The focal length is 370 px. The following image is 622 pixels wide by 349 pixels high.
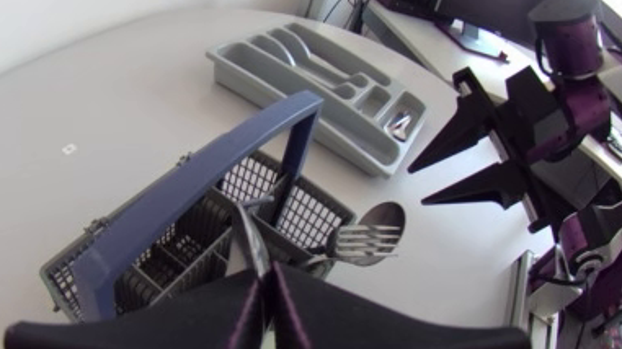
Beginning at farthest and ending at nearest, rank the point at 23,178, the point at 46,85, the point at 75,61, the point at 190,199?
1. the point at 75,61
2. the point at 46,85
3. the point at 23,178
4. the point at 190,199

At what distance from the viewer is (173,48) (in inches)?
26.07

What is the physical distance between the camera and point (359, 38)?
0.977 meters

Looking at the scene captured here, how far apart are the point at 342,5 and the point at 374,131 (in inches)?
42.79

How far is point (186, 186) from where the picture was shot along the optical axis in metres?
0.165

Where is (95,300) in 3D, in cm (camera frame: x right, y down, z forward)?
(-8.8, 5.4, 12.9)

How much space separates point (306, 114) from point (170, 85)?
40.8 centimetres

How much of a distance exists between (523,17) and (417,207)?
124.6cm

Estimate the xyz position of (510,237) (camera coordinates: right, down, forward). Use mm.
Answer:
(347, 106, 569)

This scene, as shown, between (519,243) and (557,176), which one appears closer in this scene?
(519,243)

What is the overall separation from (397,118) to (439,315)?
0.397 meters

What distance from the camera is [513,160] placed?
0.271 meters

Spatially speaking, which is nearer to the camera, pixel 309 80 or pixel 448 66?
pixel 309 80

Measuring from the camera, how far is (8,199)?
1.084 ft

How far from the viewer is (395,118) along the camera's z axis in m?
0.696

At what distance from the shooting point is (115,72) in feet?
1.820

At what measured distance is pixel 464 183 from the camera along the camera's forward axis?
0.289m
